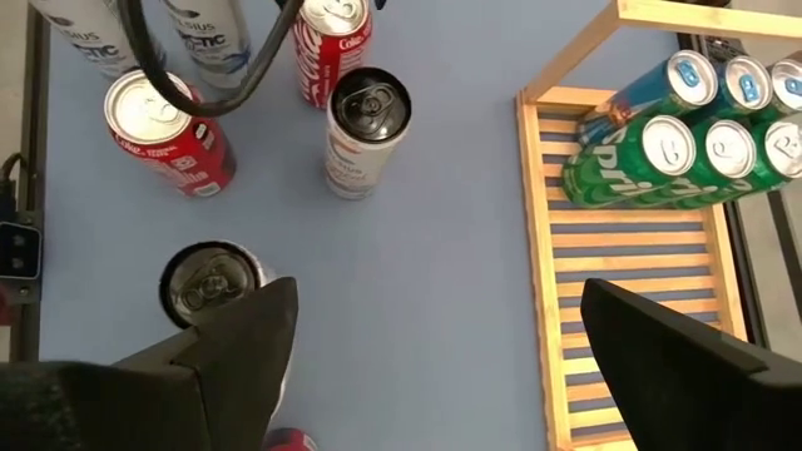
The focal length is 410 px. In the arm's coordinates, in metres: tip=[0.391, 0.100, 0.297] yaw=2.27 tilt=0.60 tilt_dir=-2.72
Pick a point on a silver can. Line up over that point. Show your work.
Silver can: pixel (207, 282)
Spot straight below the gripper: (359, 312)
Error right in the picture ≈ -0.098 m
Error up in the picture ≈ 0.013 m
Picture right, in the arm's axes = (cos(yaw), sin(yaw)) = (cos(2.27), sin(2.27)) = (-0.644, 0.765)
Picture up, in the arm's axes = (-sin(yaw), cos(yaw)) = (-0.765, -0.644)
Move = error right × picture right + error up × picture up = -0.098 × (-0.644, 0.765) + 0.013 × (-0.765, -0.644) = (0.053, -0.083) m
New position = tip + move = (0.391, 0.100) + (0.053, -0.083) = (0.444, 0.017) m
Length of the move = √(0.053² + (-0.083)²) = 0.098 m
Lined up before the move (within 0.02 m)? 0.098 ≥ 0.02, so no
